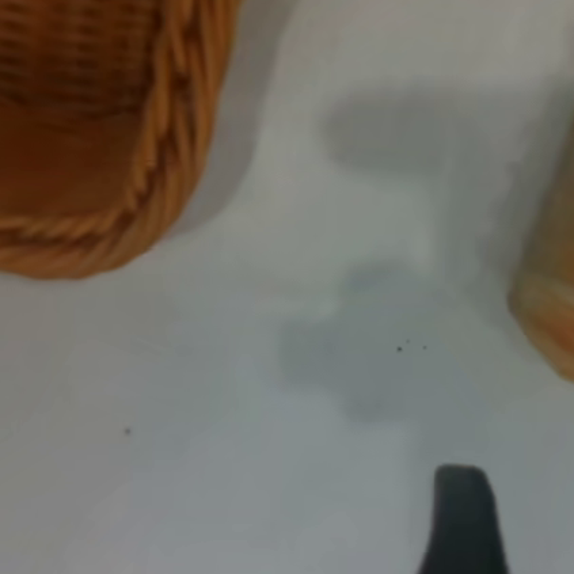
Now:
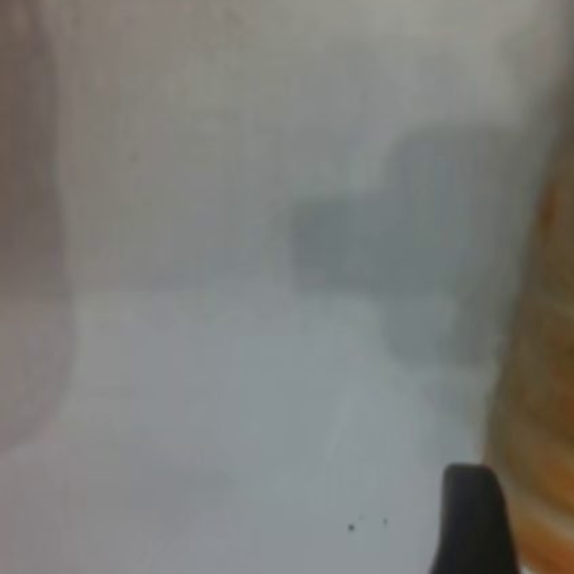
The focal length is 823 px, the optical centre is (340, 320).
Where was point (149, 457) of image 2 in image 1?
[265, 274]
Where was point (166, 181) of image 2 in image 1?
[339, 65]
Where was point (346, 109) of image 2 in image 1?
[466, 42]
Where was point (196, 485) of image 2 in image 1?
[292, 303]
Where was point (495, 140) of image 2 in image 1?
[554, 82]
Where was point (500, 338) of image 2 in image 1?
[532, 222]
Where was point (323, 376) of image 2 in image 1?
[407, 230]
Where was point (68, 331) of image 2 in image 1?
[239, 160]
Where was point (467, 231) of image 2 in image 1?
[525, 140]
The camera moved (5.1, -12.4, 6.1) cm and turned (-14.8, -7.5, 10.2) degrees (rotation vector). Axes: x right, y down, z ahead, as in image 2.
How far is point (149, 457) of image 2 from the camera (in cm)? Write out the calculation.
Match in image 1: (265, 274)
Lens distortion: small
With the camera's turn undone = (265, 274) rotated by (14.8, 7.5, -10.2) degrees = (345, 59)
Disparity in y = 59 − 457 = -398 px
Pixels from centre = 59 − 320 = -261 px
Depth = (focal length × move down − pixels from centre × move ahead) ÷ disparity = (823 × (-12.4) − (-261) × 6.1) ÷ (-398) = (-10205.2 − (-1592.1)) ÷ (-398) = -8613.1 ÷ (-398) = 21.6 cm
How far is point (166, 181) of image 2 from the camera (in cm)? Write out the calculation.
Match in image 1: (339, 65)
Lens distortion: small
With the camera's turn undone = (339, 65) rotated by (14.8, 7.5, -10.2) degrees = (382, -201)
Disparity in y = -201 − 181 = -382 px
Pixels from centre = -201 − 320 = -521 px
Depth = (focal length × move down − pixels from centre × move ahead) ÷ disparity = (823 × (-12.4) − (-521) × 6.1) ÷ (-382) = (-10205.2 − (-3178.1)) ÷ (-382) = -7027.1 ÷ (-382) = 18.4 cm
